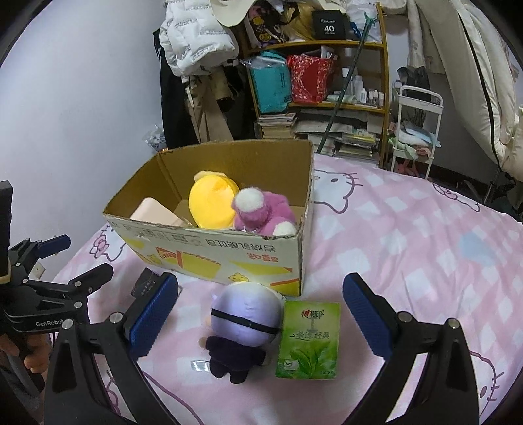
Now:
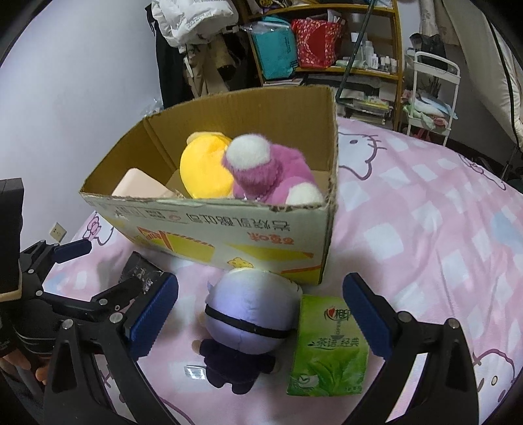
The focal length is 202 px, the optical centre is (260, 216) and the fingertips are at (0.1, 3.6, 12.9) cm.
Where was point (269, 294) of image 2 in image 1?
[262, 298]
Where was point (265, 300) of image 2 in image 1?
[259, 302]
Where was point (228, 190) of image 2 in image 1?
[229, 221]
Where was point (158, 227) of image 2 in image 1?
[177, 248]
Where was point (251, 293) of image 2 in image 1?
[248, 297]
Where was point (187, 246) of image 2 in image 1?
[198, 263]
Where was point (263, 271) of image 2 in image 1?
[256, 283]
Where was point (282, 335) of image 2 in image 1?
[271, 331]
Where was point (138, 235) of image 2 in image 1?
[153, 254]
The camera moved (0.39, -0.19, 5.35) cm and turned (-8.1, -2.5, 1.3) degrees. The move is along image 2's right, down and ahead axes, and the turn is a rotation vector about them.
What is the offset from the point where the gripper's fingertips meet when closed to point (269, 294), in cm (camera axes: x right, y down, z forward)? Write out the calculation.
Match in image 1: (262, 298)
Lens distortion: too large to triangulate
Depth by eye ≈ 12.9 cm
Right of the camera ≈ 0.6 cm
Down from the camera ≈ 5.2 cm
Offset = (right, down, depth) - fingertips = (0.6, 5.2, 12.9) - (0.1, 3.6, 12.9) = (0.5, 1.6, 0.0) cm
Between the fingers? maybe
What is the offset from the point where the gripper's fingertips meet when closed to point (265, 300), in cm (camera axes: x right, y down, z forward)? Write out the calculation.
Match in image 1: (259, 302)
Lens distortion: too large to triangulate
Depth by eye ≈ 12.5 cm
Right of the camera ≈ 0.4 cm
Down from the camera ≈ 5.5 cm
Offset = (right, down, depth) - fingertips = (0.4, 5.5, 12.5) - (0.1, 3.6, 12.9) = (0.3, 1.9, -0.4) cm
Between the fingers? maybe
